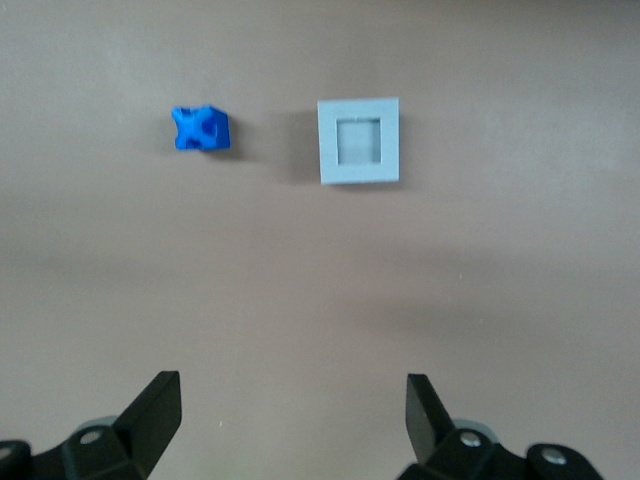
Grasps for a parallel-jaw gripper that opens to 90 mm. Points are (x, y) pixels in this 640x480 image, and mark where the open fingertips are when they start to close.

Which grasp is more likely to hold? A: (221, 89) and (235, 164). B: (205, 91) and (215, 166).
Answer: B

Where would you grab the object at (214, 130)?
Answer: [[172, 130], [230, 129]]

